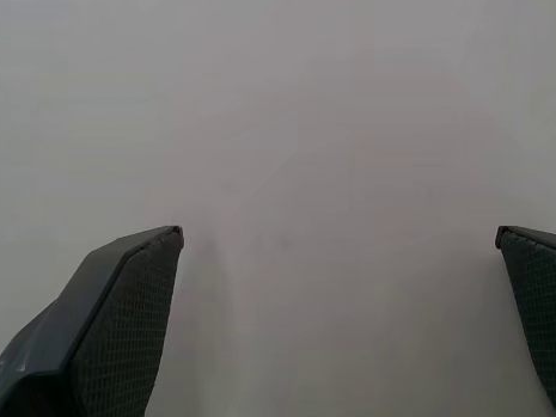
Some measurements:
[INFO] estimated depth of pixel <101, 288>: 2.7 in
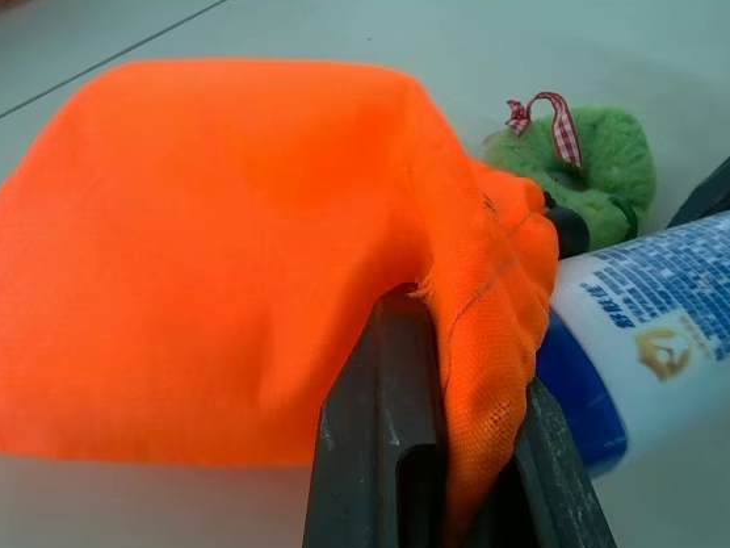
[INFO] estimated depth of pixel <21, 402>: 4.6 in
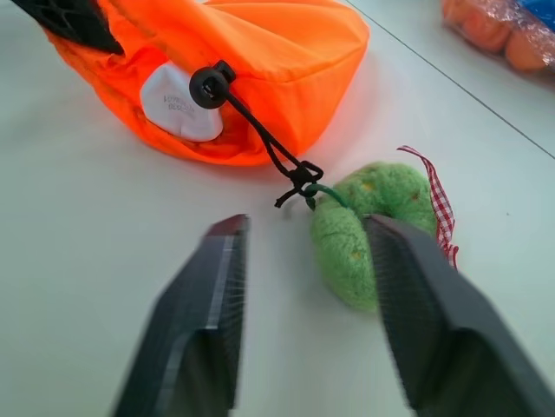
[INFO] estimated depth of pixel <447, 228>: 6.6 in
